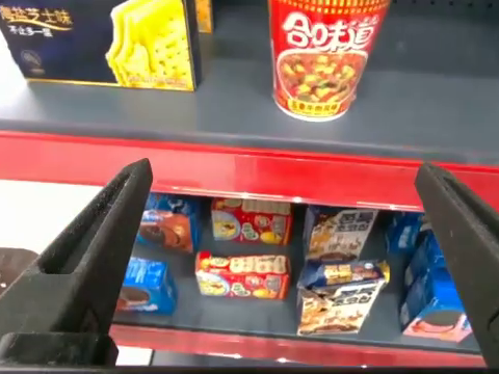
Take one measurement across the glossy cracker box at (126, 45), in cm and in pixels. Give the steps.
True span ≈ 15.8 cm
Edge pixels: (8, 45), (198, 45)
Span in pixels = 198 - 8 = 190 px
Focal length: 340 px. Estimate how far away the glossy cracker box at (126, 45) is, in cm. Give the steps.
Depth = focal length · true span / span in pixels = 340 · 15.8 / 190 = 28.3 cm
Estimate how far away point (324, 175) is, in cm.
26.0
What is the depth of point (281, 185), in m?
0.27
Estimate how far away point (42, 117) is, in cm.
26.6
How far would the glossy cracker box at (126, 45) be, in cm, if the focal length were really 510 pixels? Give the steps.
Depth = focal length · true span / span in pixels = 510 · 15.8 / 190 = 42.4 cm
